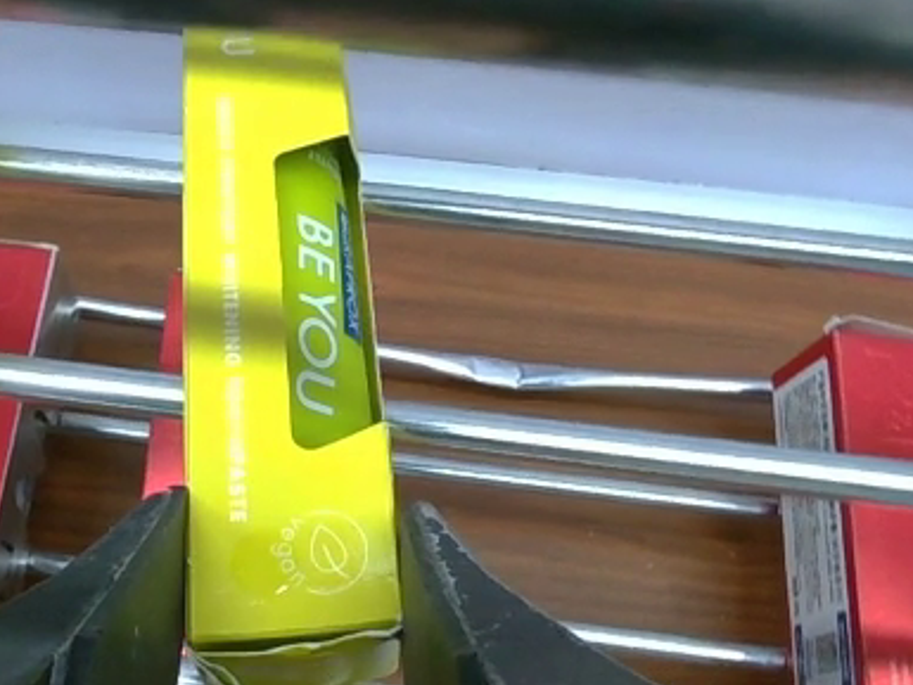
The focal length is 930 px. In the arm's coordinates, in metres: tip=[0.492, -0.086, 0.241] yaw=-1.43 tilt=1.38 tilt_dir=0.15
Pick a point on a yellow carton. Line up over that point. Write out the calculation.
Yellow carton: at (285, 389)
Going straight down, the gripper lands at: (294, 522)
Gap right in the image ≈ -0.001 m
Gap up in the image ≈ 0.021 m
Image right, in the arm's axes = (cos(yaw), sin(yaw)) = (cos(-1.43), sin(-1.43)) = (0.140, -0.990)
Image up, in the arm's axes = (-sin(yaw), cos(yaw)) = (0.990, 0.140)
Move = gap right · image right + gap up · image up = -0.001 · (0.140, -0.990) + 0.021 · (0.990, 0.140) = (0.021, 0.004) m
New position = tip + move = (0.492, -0.086) + (0.021, 0.004) = (0.513, -0.082) m
Distance to move = √(0.021² + 0.004²) = 0.021 m
Lined up before the move (within 0.02 m)? 0.021 ≥ 0.02, so no
